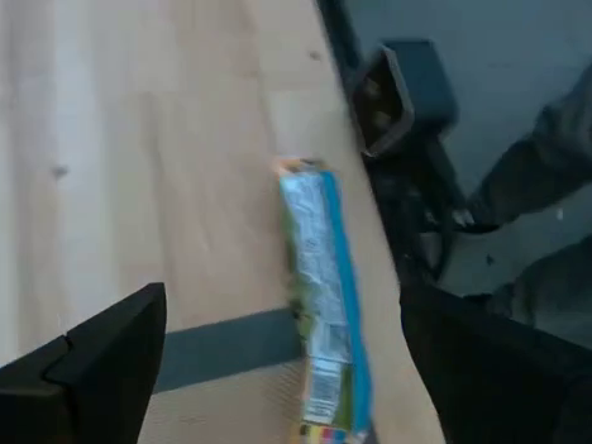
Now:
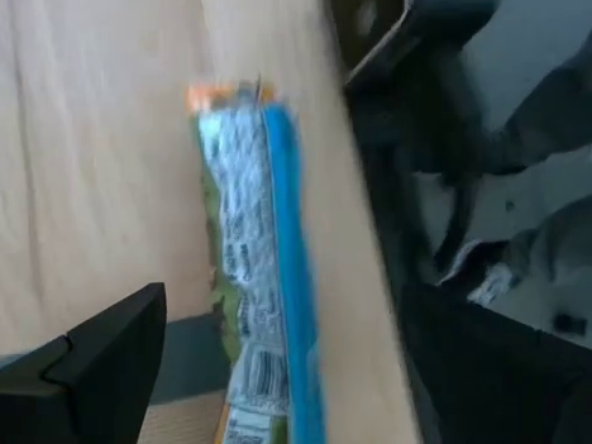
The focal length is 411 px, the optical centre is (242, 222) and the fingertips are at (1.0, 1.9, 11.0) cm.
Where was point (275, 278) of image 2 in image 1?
[336, 278]
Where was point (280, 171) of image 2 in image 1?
[334, 212]
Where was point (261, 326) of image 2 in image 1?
[329, 309]
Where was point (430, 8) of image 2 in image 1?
[422, 114]
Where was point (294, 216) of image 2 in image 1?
[344, 241]
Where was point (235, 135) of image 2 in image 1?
[305, 189]
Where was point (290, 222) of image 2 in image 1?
[343, 244]
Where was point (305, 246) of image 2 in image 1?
[351, 260]
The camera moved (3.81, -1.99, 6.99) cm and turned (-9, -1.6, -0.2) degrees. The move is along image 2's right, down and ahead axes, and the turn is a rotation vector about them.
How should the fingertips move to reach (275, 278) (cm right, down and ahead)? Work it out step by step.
In image 1: (336, 278)
Lens distortion: small
Without the rotation = (336, 278) rotated by (9, 1.6, 0.2) degrees = (347, 214)
Parallax in x = 347 − 275 = 72 px
Pixels from centre = 347 − 242 = 105 px
Depth = (focal length × move right − pixels from centre × move ahead) / parallax = (411 × 3.81 − 105 × 6.99) / 72 = (1565.91 − 733.95) / 72 = 831.96 / 72 = 11.6 cm
Right of the camera = (x − centre x) × depth / focal length = (275 − 242) × 11.6 / 411 = 0.9 cm
Down from the camera = (y − centre y) × depth / focal length = (278 − 222) × 11.6 / 411 = 1.6 cm
From the fingertips = (right, down, depth) − fingertips = (0.9, 1.6, 11.6) − (1.0, 1.9, 11.0) = (-0.1, -0.3, 0.6) cm
Between the fingers? maybe
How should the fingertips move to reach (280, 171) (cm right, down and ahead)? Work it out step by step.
In image 1: (334, 212)
Lens distortion: small
Without the rotation = (334, 212) rotated by (9, 1.6, 0.2) degrees = (348, 147)
Parallax in x = 348 − 280 = 68 px
Pixels from centre = 348 − 242 = 106 px
Depth = (focal length × move right − pixels from centre × move ahead) / parallax = (411 × 3.81 − 106 × 6.99) / 68 = (1565.91 − 740.94) / 68 = 824.97 / 68 = 12.1 cm
Right of the camera = (x − centre x) × depth / focal length = (280 − 242) × 12.1 / 411 = 1.1 cm
Down from the camera = (y − centre y) × depth / focal length = (171 − 222) × 12.1 / 411 = -1.5 cm
From the fingertips = (right, down, depth) − fingertips = (1.1, -1.5, 12.1) − (1.0, 1.9, 11.0) = (0.1, -3.4, 1.1) cm
Between the fingers? no
